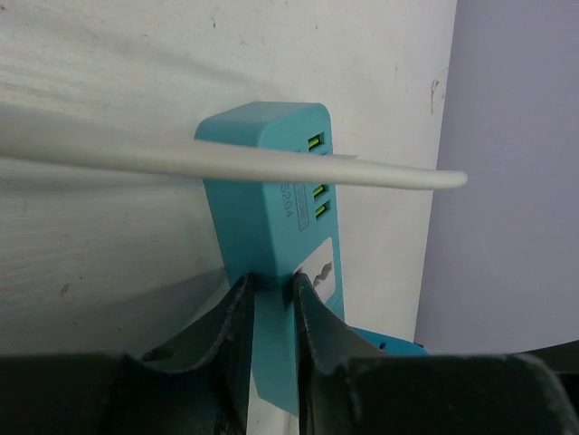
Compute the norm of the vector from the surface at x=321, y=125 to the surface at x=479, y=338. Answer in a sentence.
The 3D distance between the surface at x=321, y=125 and the surface at x=479, y=338 comes to 62.0 cm.
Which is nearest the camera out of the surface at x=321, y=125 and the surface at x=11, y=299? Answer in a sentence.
When the surface at x=321, y=125 and the surface at x=11, y=299 are compared by distance to the camera, the closer is the surface at x=11, y=299.
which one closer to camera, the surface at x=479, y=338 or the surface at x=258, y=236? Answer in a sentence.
Weighing the surface at x=479, y=338 against the surface at x=258, y=236 for camera distance, the nearer is the surface at x=258, y=236.
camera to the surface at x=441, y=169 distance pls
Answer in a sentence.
The surface at x=441, y=169 has a depth from the camera of 60.8 cm.
